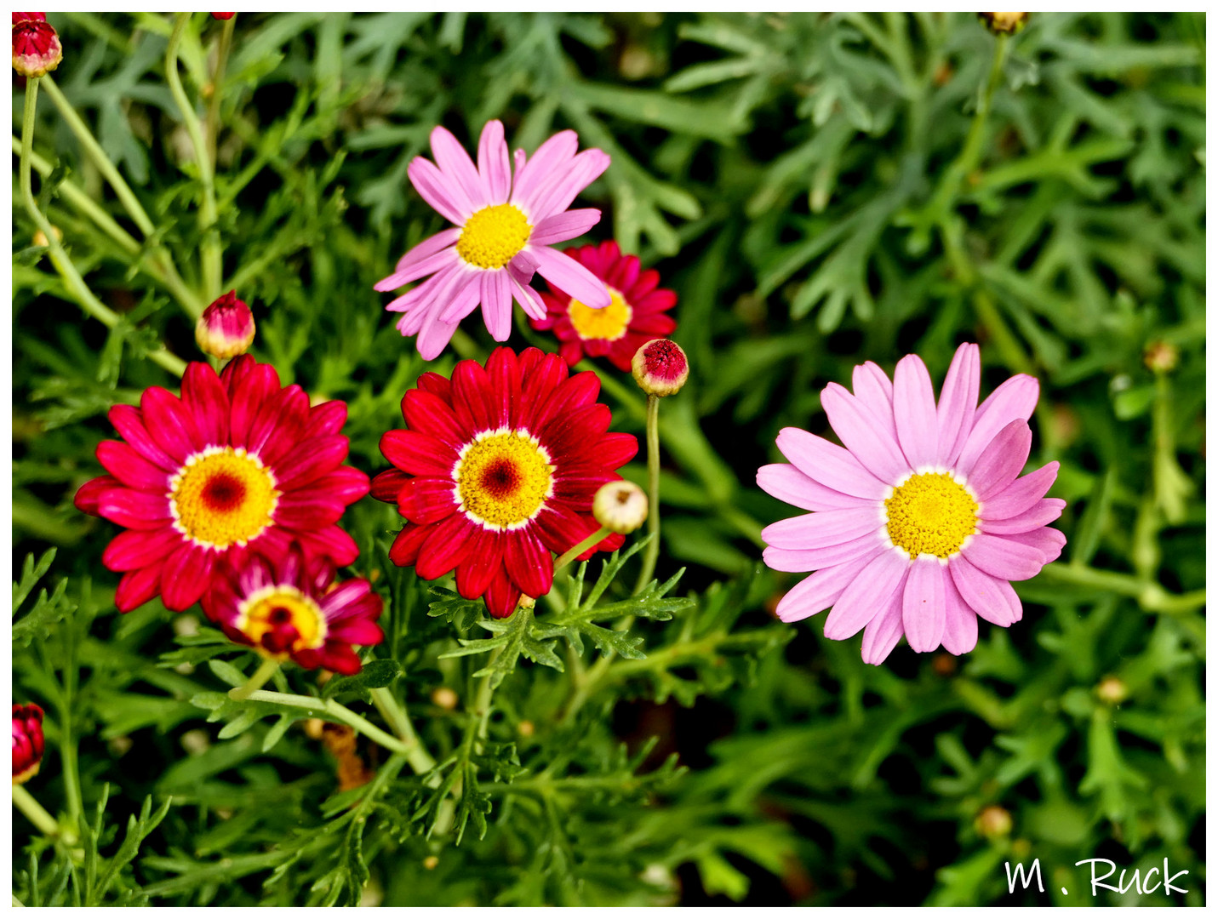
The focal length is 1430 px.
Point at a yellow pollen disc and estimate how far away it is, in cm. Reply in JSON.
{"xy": [223, 497], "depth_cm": 22.1}
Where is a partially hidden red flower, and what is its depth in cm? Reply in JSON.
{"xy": [220, 481], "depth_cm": 22.3}
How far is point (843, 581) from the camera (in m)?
0.229
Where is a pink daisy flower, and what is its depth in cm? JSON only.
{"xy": [913, 508], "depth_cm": 23.0}
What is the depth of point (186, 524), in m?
0.222
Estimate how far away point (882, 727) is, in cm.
35.7
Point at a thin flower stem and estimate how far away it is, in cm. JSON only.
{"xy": [55, 242], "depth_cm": 24.3}
